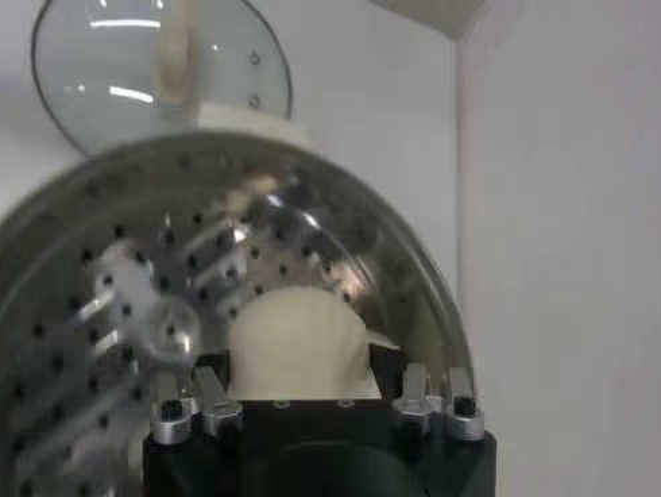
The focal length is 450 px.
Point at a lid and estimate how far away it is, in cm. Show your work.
Location: (115, 47)
Opposite edges: (35, 77), (289, 77)
Size in the image = 289 - 35 = 254 px
Real size ≈ 28.6 cm
Distance from the camera = focal length · real size / size in the image = 450 · 28.6 / 254 = 50.7 cm
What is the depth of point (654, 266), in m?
0.369
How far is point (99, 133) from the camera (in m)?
0.467
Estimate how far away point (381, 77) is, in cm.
60.8
